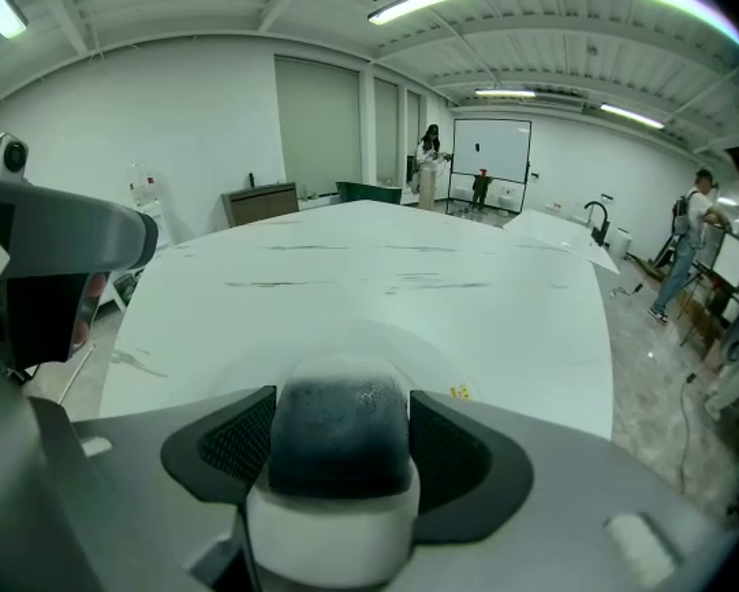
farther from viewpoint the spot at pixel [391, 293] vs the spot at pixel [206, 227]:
The spot at pixel [206, 227].
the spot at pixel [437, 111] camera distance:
374 centimetres.
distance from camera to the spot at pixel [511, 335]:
17 centimetres.
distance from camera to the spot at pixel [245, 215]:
184 centimetres.
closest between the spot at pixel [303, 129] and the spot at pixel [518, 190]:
The spot at pixel [303, 129].
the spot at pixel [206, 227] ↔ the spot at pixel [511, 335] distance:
285 centimetres.
